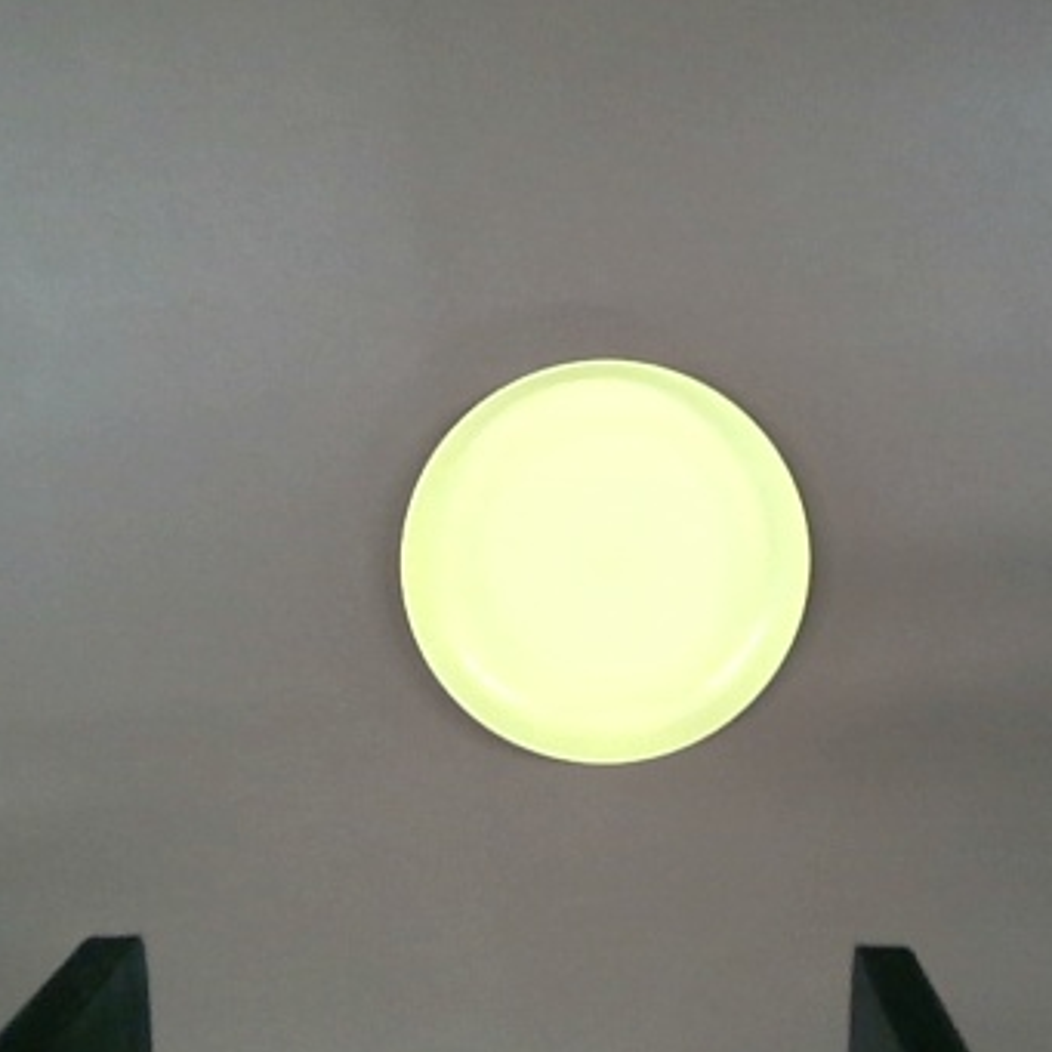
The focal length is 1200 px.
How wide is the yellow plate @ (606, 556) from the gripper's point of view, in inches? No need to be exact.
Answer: 7 in
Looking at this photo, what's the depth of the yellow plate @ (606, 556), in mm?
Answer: 548 mm
